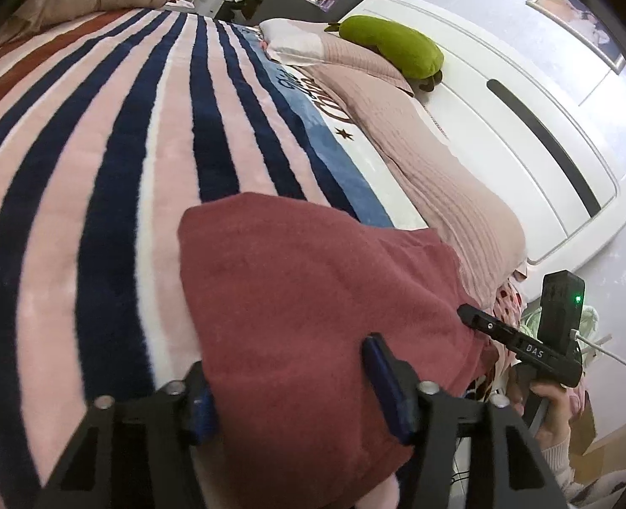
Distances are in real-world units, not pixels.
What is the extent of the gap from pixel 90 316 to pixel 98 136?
0.141 m

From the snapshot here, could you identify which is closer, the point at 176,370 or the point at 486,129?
the point at 176,370

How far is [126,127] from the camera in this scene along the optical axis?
0.147 meters

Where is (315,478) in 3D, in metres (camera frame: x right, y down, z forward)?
(0.002, 0.089, 0.075)

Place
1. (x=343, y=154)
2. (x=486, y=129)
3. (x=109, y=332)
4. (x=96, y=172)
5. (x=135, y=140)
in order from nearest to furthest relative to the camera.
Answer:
1. (x=109, y=332)
2. (x=96, y=172)
3. (x=135, y=140)
4. (x=343, y=154)
5. (x=486, y=129)

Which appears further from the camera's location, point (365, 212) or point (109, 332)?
point (365, 212)

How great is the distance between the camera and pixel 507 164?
0.576 meters

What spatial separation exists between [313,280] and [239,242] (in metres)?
0.040

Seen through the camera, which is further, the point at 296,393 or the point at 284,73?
the point at 284,73

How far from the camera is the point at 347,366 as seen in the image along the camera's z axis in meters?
0.108

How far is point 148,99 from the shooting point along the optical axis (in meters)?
0.183

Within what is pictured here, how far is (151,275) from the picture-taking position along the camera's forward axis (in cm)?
10.8

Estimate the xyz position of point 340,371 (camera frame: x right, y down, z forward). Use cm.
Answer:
(1.2, 5.1, 10.5)

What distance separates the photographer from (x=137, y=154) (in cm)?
14.1

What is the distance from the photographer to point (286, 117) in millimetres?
323

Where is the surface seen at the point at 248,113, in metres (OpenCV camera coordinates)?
(-0.074, -0.169, 0.268)

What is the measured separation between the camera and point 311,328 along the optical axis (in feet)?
0.368

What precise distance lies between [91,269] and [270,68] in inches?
22.22

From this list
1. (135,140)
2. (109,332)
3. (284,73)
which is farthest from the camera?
(284,73)

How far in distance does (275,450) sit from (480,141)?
883 mm

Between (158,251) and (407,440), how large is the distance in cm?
13.6

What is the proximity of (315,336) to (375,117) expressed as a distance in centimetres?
47.7

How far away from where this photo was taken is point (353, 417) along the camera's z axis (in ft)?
0.313
